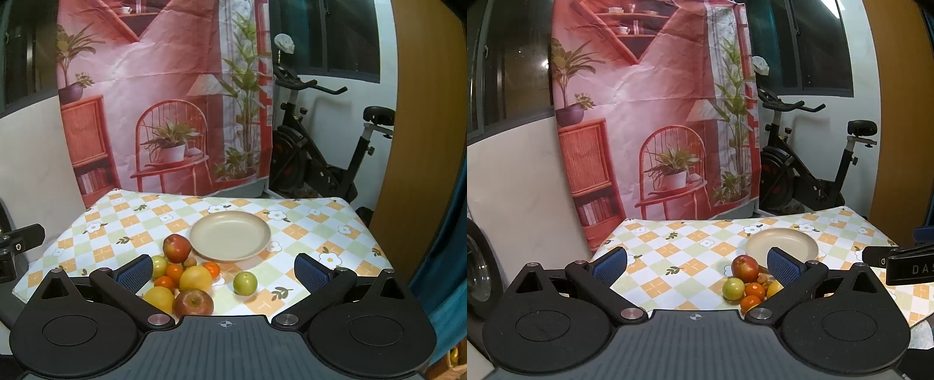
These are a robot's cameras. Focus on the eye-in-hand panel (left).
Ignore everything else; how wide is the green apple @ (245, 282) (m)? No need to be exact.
0.05

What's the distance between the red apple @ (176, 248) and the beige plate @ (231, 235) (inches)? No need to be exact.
6

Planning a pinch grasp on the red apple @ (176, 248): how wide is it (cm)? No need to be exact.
6

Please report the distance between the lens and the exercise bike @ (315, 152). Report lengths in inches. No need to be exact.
51

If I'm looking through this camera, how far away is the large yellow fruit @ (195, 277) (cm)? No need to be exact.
37

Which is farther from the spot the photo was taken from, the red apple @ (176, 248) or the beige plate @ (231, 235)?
beige plate

